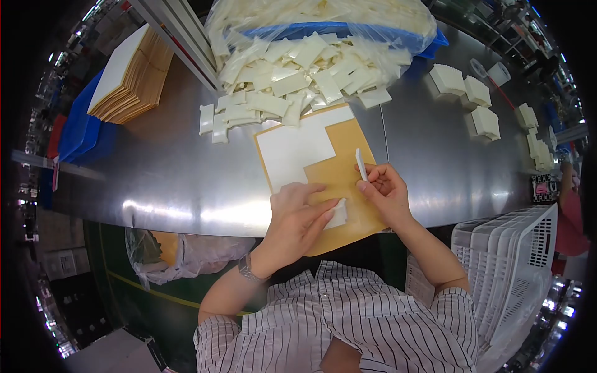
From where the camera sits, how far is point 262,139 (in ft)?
1.24

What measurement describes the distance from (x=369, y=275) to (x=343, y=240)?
17.2 cm

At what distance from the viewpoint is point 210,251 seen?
2.340ft

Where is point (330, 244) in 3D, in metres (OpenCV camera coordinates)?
(0.054, 0.105, 0.367)

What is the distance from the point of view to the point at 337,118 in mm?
373

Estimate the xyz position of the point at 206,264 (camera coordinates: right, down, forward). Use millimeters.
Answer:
(-501, 386, 863)

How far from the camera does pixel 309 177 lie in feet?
1.22

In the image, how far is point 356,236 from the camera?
0.36 metres

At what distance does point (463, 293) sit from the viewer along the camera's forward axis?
0.22m

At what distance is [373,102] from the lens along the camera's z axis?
377 mm

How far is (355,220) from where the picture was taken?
36.0 cm

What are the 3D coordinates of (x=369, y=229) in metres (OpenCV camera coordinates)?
(0.131, 0.076, 0.357)

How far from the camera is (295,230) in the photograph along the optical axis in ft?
0.91
